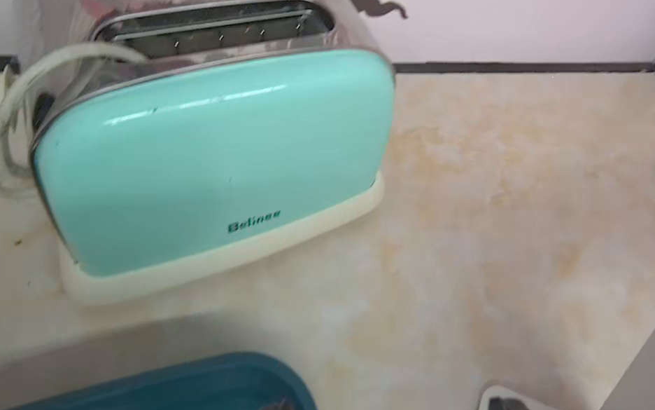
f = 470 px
Between pixel (58, 322) and pixel (155, 136), the nearer to the camera turns out to be pixel (155, 136).
Of pixel (252, 294) and pixel (146, 200), the one farther from the camera is pixel (252, 294).
In camera coordinates, pixel (305, 287) has a depth of forty-three centimetres.
Looking through the camera, pixel (19, 174) is about thirty centimetres away.
From the lens, pixel (644, 310) is about forty-six centimetres away.
